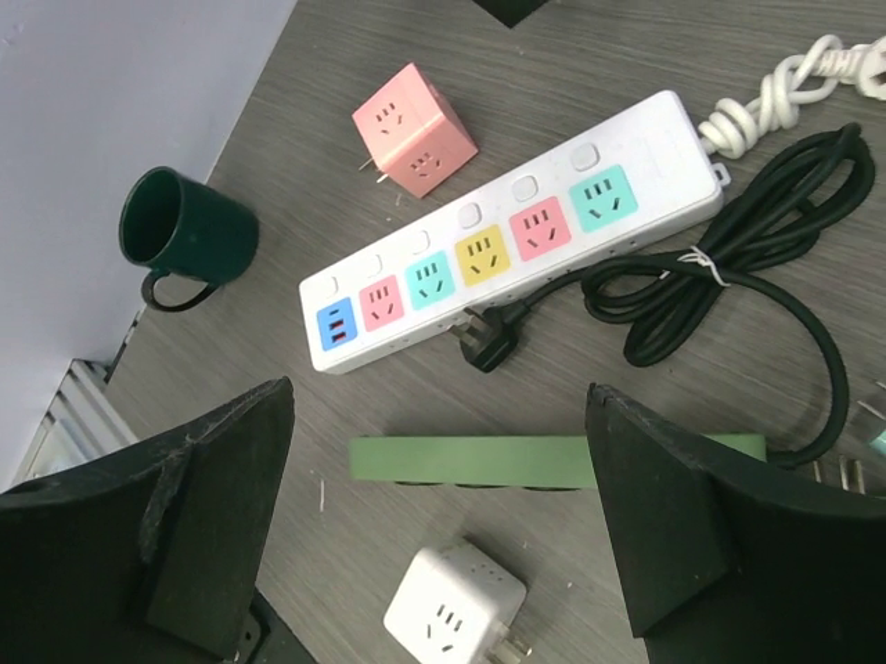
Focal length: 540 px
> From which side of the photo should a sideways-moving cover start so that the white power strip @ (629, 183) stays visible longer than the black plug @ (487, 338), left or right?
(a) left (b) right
a
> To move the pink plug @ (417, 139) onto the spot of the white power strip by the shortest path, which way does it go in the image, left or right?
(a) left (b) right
b
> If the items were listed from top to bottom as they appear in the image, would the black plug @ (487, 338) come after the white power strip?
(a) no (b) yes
b
